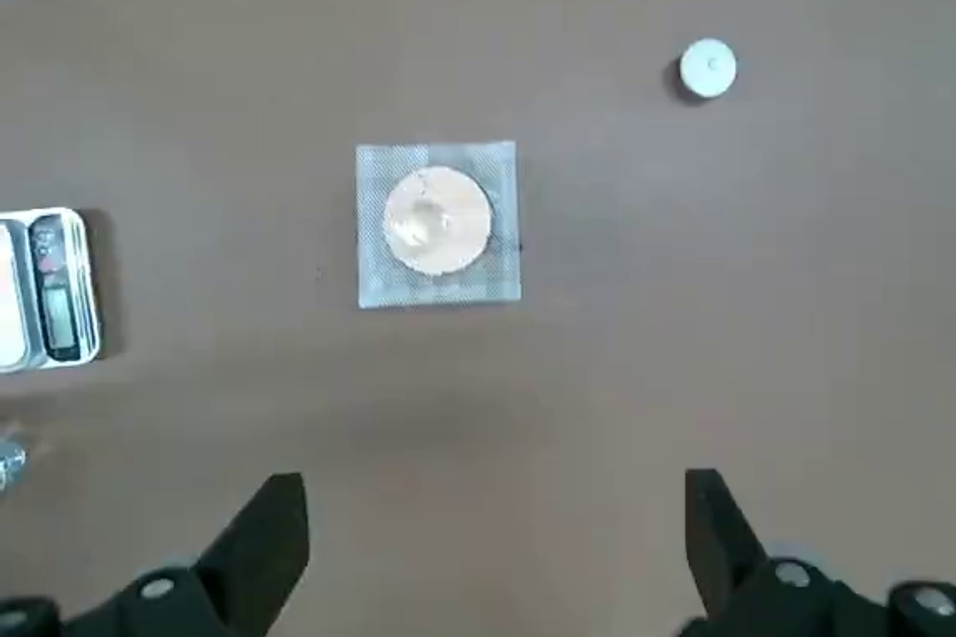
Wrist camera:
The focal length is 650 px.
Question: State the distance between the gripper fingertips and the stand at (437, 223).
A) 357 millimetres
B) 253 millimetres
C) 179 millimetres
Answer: A

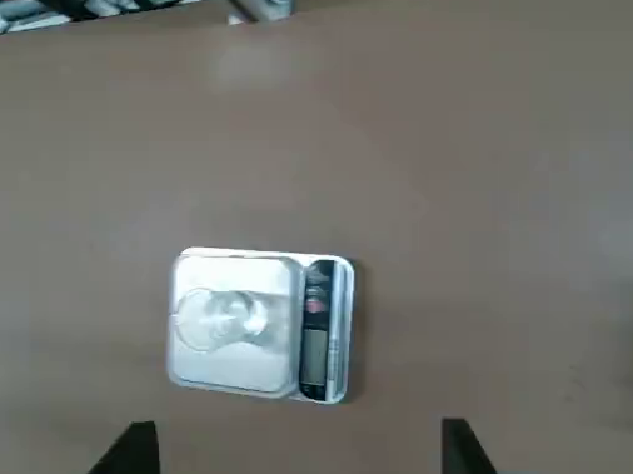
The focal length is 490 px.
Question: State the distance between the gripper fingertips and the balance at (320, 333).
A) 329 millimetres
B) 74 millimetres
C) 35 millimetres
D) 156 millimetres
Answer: A

